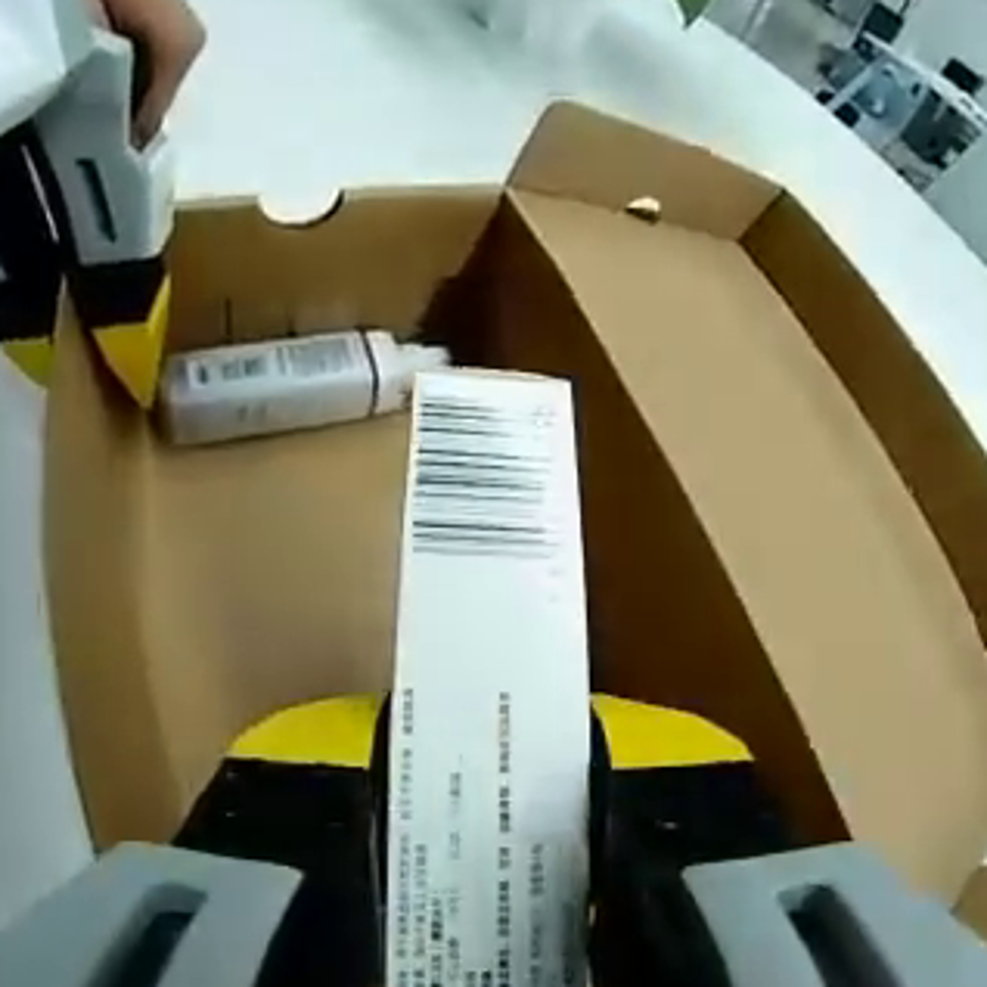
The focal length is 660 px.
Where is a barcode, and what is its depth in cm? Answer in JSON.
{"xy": [485, 454], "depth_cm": 10.2}
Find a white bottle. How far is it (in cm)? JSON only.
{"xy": [243, 392], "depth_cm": 22.5}
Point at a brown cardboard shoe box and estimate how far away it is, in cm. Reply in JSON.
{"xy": [817, 572], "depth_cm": 17.0}
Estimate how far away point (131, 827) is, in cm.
10.8
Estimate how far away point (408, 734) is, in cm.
8.1
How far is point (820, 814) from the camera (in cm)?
12.2
